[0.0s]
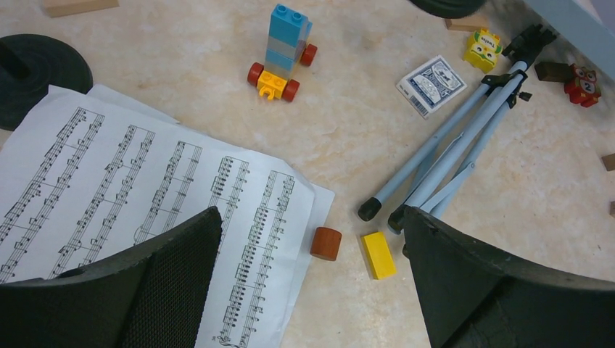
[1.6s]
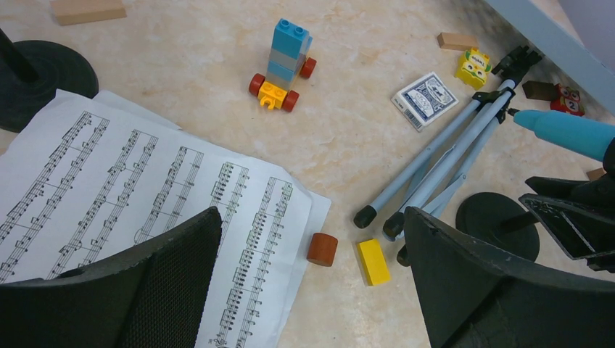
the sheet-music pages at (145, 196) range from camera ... 320 millimetres
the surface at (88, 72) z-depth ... 353 millimetres
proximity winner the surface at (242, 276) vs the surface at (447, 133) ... the surface at (242, 276)
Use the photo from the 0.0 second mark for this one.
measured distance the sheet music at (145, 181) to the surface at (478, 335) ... 320 millimetres
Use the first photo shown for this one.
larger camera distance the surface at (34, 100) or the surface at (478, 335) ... the surface at (34, 100)
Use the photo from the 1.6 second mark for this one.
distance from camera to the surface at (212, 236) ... 135 millimetres
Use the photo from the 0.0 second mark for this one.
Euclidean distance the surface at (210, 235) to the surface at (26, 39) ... 373 millimetres
